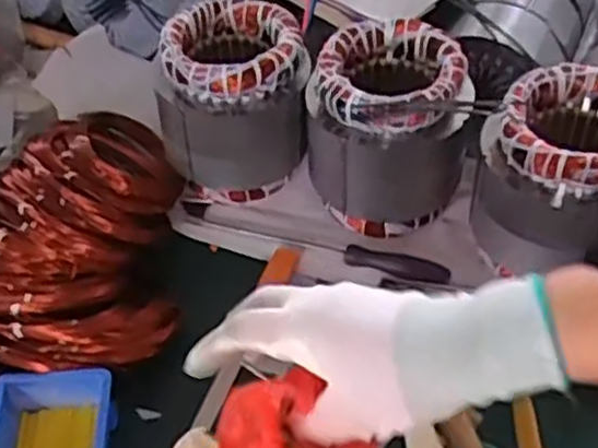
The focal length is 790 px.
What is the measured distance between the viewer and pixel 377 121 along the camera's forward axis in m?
0.733

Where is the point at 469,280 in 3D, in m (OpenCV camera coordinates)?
(0.171, 0.056, 0.801)

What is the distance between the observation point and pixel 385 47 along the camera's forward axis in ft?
2.647

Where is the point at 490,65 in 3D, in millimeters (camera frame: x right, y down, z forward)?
(197, -164, 825)

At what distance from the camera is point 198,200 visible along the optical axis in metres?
0.866

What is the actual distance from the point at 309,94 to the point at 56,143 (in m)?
0.285

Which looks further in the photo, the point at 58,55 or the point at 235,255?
the point at 58,55

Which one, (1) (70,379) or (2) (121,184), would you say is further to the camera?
(2) (121,184)

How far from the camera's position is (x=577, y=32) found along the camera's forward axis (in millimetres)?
1015

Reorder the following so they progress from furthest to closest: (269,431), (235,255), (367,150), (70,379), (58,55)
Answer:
(58,55)
(235,255)
(367,150)
(70,379)
(269,431)

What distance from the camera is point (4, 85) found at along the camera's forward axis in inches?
40.08

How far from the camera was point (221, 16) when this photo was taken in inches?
32.89

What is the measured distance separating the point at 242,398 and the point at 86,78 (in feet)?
2.220

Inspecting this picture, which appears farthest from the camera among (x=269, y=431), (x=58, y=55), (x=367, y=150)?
(x=58, y=55)

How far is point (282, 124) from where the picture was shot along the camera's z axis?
0.822 meters

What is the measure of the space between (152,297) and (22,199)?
16.0 centimetres

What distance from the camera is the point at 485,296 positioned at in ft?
1.278

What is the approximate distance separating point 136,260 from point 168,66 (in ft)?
0.639

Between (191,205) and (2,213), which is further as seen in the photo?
(191,205)

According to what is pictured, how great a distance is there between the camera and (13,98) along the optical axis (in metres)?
0.990

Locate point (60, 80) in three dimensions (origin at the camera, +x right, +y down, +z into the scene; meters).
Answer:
(-0.293, -0.177, 0.966)

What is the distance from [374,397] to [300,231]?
475 mm

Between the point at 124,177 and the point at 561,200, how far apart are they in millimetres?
414
